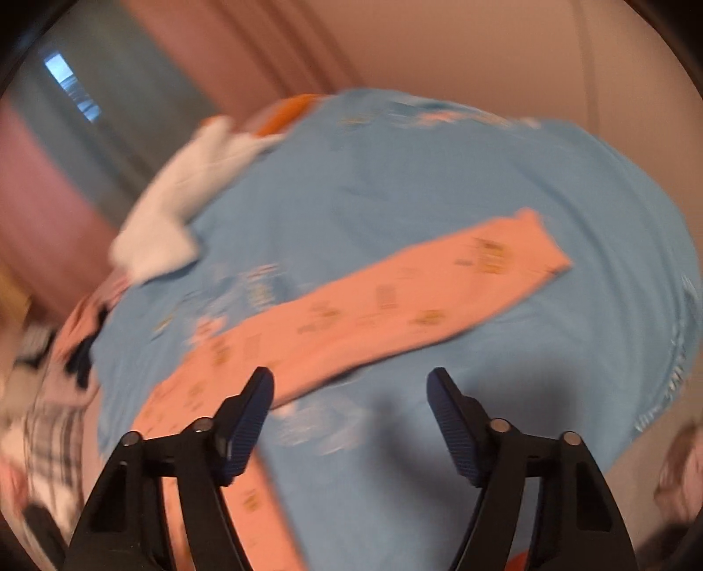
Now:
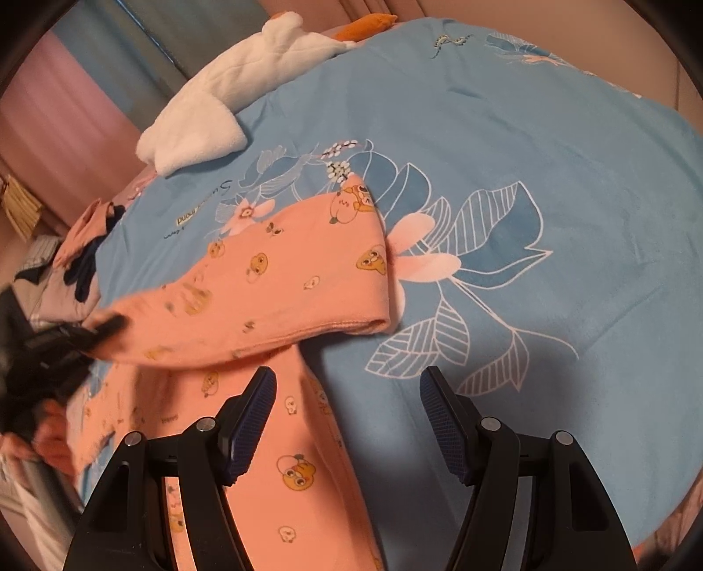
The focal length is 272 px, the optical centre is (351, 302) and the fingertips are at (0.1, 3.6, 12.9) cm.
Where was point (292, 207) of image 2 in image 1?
[237, 327]
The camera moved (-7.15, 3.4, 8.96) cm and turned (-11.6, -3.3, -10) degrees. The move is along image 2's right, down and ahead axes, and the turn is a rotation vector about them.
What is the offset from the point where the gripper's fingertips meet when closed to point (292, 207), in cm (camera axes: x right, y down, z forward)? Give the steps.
Match in image 1: (237, 327)
Lens distortion: too large to triangulate
Depth by eye ~ 24.7 cm
Right of the camera ~ -5.6 cm
Down from the camera ~ -9.1 cm
From the fingertips = (right, down, depth) - fingertips = (-5.6, -9.1, 24.7) - (0.1, 3.6, 12.9) = (-5.7, -12.7, 11.8) cm
Between the fingers? no
